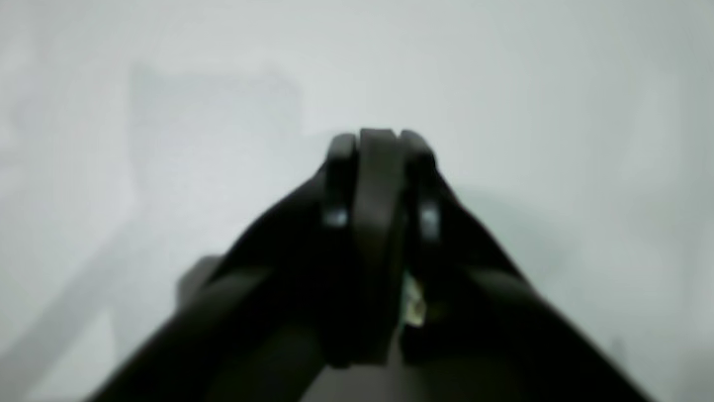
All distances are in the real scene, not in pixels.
(1) need distance pixel (520, 86) to pixel (17, 204)
Solution: 11.9 cm
(2) How far does the camera sit from pixel (711, 385)?
Solution: 13.4 cm
(3) Give me the depth of pixel (520, 86).
Solution: 13.2 cm
